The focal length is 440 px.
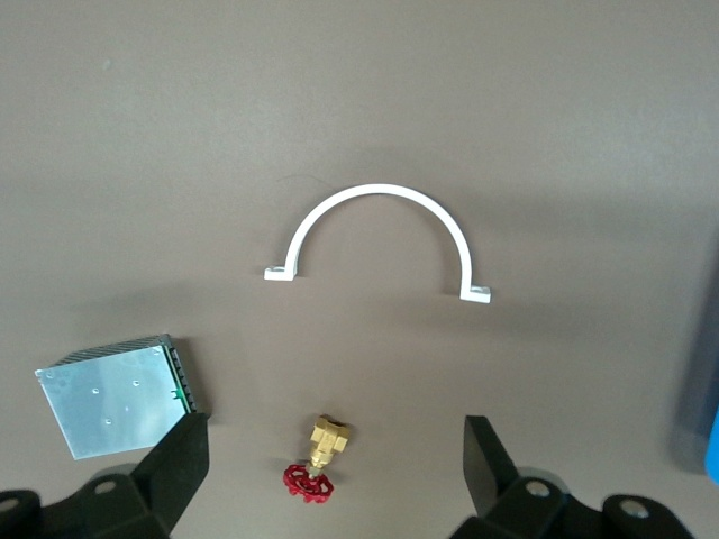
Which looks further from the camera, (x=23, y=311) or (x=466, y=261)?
(x=23, y=311)

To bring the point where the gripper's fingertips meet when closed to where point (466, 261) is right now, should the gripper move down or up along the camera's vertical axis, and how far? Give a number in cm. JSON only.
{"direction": "up", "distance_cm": 7.3}

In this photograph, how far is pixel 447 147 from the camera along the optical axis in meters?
0.370

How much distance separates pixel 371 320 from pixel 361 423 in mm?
111

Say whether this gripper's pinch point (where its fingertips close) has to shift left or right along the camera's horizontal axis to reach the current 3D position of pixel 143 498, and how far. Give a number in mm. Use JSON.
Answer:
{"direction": "left", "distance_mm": 46}

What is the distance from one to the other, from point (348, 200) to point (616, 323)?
0.884 ft

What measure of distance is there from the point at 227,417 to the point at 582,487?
37.0 cm

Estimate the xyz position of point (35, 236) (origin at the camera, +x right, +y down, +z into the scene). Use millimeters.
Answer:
(-311, -36, 410)

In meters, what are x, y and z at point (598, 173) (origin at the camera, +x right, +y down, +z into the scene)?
(0.200, -0.086, 0.367)

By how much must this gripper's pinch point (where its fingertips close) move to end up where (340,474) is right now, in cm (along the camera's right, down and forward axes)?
(-1.3, 14.7, 28.8)

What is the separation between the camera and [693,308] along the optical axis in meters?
0.390

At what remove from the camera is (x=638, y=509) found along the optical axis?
9.4 centimetres

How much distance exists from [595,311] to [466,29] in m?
0.269

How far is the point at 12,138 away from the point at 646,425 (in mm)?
650

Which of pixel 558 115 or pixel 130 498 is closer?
pixel 130 498

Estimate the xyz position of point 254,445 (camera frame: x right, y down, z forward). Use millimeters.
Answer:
(-113, 178, 450)

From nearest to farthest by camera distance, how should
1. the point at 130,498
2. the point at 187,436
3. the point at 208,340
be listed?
the point at 130,498 < the point at 187,436 < the point at 208,340

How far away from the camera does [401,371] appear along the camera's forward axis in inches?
16.56

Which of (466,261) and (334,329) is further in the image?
(334,329)

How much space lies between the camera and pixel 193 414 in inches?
5.87

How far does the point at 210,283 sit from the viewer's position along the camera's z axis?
0.411 m

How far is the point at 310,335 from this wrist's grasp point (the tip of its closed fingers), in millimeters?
256

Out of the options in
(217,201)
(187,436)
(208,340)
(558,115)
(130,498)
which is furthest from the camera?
(208,340)

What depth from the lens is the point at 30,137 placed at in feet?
1.273

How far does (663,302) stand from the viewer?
1.280 ft

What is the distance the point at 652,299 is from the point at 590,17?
24.5 cm

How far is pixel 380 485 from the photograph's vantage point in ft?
1.485
